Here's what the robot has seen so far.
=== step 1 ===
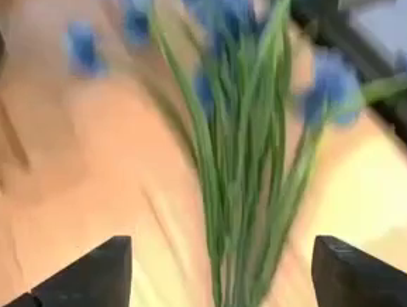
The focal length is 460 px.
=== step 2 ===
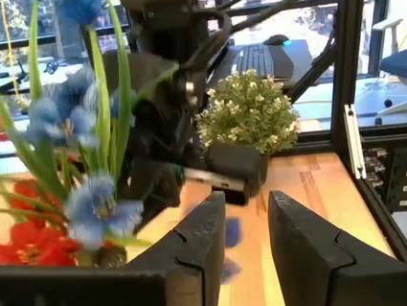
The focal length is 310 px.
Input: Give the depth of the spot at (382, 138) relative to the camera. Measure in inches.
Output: 26.2in
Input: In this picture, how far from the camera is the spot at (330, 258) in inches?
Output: 2.4in
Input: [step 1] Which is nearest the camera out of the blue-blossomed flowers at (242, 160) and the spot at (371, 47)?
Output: the blue-blossomed flowers at (242, 160)
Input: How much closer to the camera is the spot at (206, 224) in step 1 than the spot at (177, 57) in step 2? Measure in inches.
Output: 2.0in
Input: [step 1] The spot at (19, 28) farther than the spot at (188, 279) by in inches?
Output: 4.1in
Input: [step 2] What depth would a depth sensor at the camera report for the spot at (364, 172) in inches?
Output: 23.5in
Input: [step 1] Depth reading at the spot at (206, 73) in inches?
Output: 9.6in
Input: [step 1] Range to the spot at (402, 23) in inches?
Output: 52.6in
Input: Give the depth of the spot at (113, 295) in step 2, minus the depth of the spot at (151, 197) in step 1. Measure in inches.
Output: -7.0in
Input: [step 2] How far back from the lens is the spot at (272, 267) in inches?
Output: 17.9in
